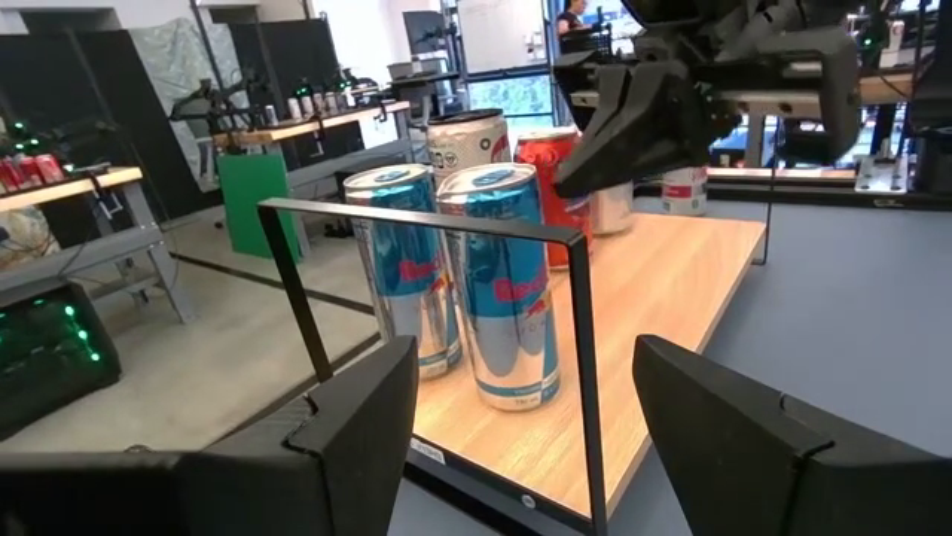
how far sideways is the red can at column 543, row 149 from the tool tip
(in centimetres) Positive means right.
4.4

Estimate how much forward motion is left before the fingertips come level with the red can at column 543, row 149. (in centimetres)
33.7

